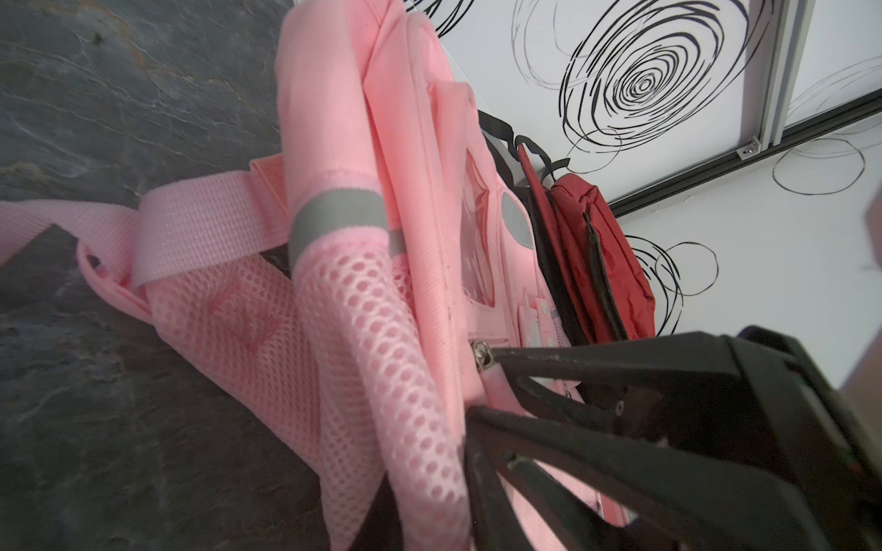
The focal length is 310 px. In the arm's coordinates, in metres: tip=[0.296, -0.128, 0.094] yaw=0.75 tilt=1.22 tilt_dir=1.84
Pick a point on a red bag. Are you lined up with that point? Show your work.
Red bag: pixel (602, 272)
Spot straight below the gripper: (289, 456)
Offset right in the image ≈ 0.275 m
Offset up in the image ≈ 0.179 m
Image right, in the arm's axes = (cos(yaw), sin(yaw)) = (cos(0.75), sin(0.75)) = (0.732, 0.682)
Image up, in the arm's axes = (-sin(yaw), cos(yaw)) = (-0.682, 0.732)
Move = offset right × image right + offset up × image up = 0.275 × (0.732, 0.682) + 0.179 × (-0.682, 0.732) = (0.079, 0.319) m
Target = tip + move = (0.296, -0.128) + (0.079, 0.319) = (0.375, 0.191) m
Length of the move = √(0.079² + 0.319²) = 0.329 m
Lined up (within 0.02 m)? 0.329 ≥ 0.02, so no
